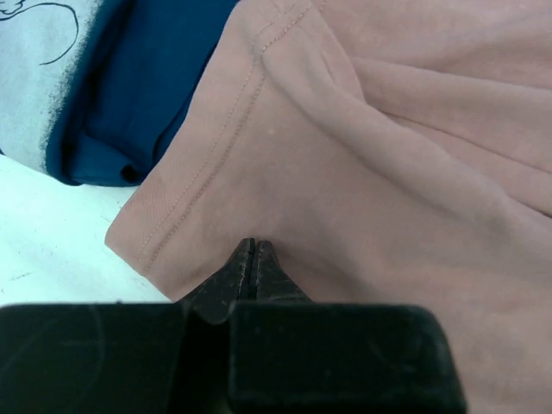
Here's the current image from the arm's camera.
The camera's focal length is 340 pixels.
[request] Along the viewing direction, how far away is pixel <125, 266>? A rough figure will do. Answer in a sentence.
[reply] The camera depth at pixel <125, 266> is 18 cm.
[request] For pixel <504, 111> and pixel <287, 370>, whose distance to the camera is larger? Answer in a sentence.
[reply] Of pixel <504, 111> and pixel <287, 370>, the more distant from the viewpoint is pixel <504, 111>.
[request] how far is it pixel <287, 370> to pixel <518, 380>
A rough figure will do. Answer in a sentence.
[reply] The vector from pixel <287, 370> to pixel <518, 380> has a length of 13 cm.
[request] Who's closer to the camera, pixel <128, 294> or pixel <384, 244>? Answer in a sentence.
[reply] Of pixel <128, 294> and pixel <384, 244>, the lower depth value goes to pixel <384, 244>.
[request] does pixel <534, 46> sit further than 25 cm away from the lens
[reply] no
[request] Quick check: how far is pixel <534, 46> from pixel <384, 244>? A rough figure will do. Answer in a sentence.
[reply] A string stretched from pixel <534, 46> to pixel <384, 244> would measure 9 cm.
